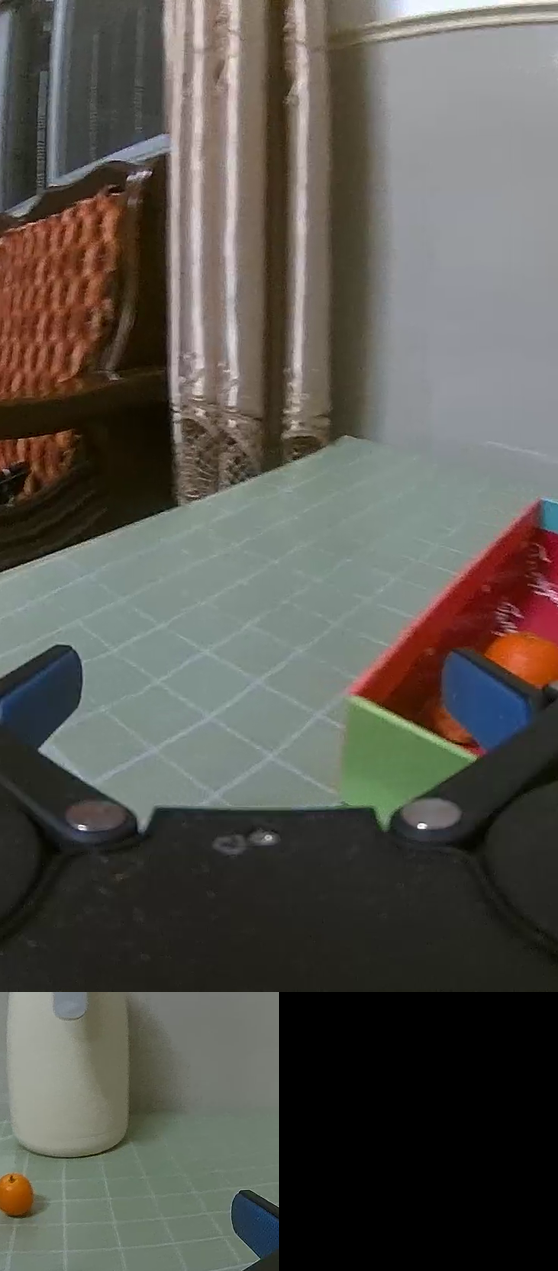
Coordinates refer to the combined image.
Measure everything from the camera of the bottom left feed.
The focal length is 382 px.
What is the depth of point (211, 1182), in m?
0.324
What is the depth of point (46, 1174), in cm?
34.4
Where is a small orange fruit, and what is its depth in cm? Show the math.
Pixel: (14, 1194)
Opposite edges: (13, 1172), (13, 1217)
Span in the image = 1217 - 1172 = 45 px
Actual span ≈ 3.3 cm
Distance from the camera = focal length * actual span / span in the image = 382 * 3.3 / 45 = 28.0 cm
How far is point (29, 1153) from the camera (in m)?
0.387
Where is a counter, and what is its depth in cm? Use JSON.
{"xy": [211, 1157], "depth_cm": 37.5}
